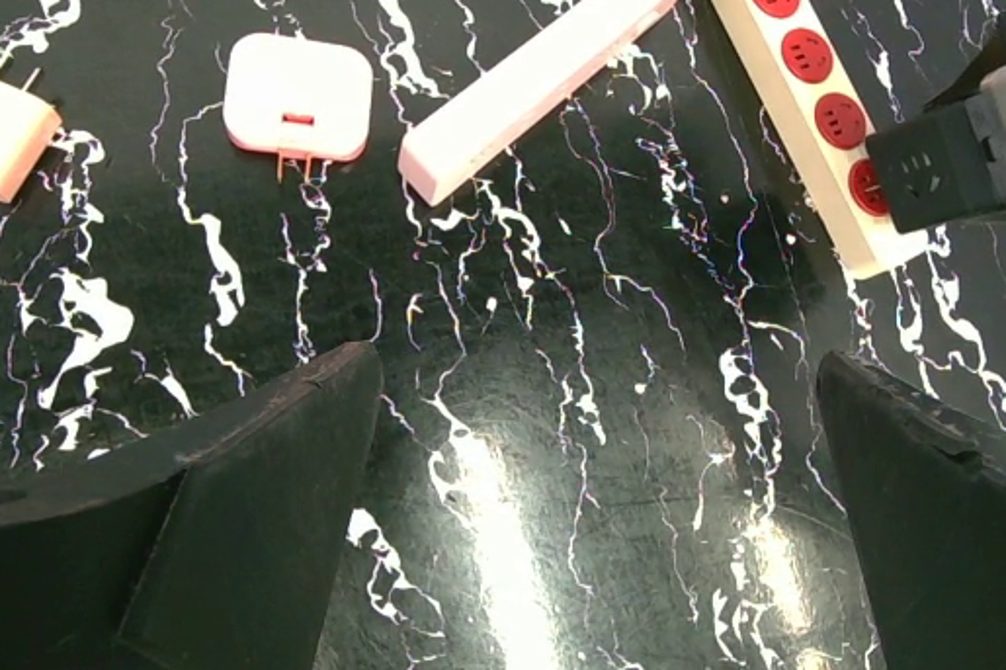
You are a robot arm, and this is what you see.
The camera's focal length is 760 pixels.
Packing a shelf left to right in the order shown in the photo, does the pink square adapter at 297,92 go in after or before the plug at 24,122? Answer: after
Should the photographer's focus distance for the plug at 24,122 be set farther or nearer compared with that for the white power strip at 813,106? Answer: nearer
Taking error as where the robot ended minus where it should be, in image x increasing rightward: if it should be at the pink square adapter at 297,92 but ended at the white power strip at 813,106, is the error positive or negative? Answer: positive
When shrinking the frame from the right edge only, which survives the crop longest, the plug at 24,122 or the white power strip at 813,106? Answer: the plug
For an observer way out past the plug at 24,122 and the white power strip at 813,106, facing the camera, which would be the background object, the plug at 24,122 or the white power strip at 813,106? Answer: the plug
